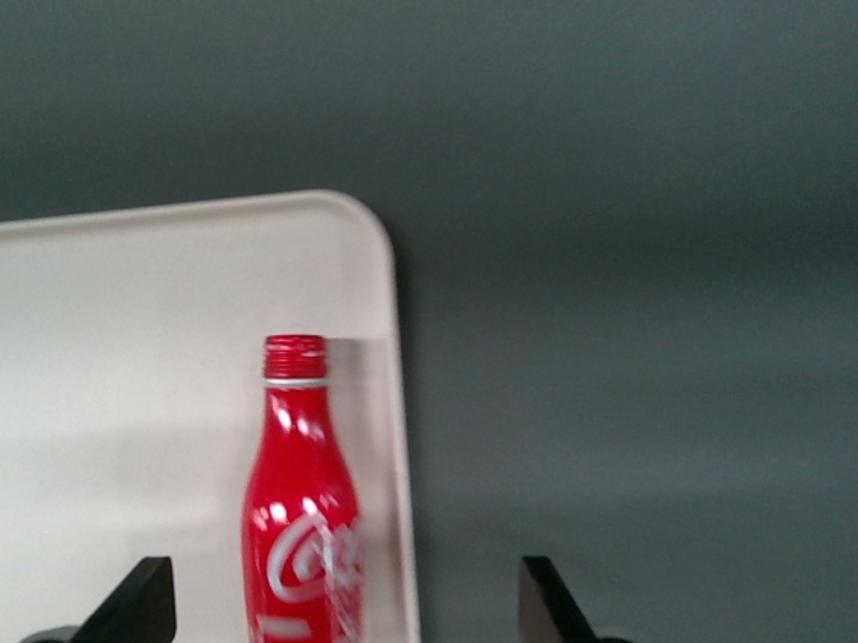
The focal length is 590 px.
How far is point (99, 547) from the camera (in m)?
0.31
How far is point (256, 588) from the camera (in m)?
0.25
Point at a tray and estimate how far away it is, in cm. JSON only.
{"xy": [64, 427], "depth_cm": 30.6}
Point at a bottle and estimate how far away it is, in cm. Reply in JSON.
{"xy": [304, 532], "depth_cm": 24.3}
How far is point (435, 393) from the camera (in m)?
0.29
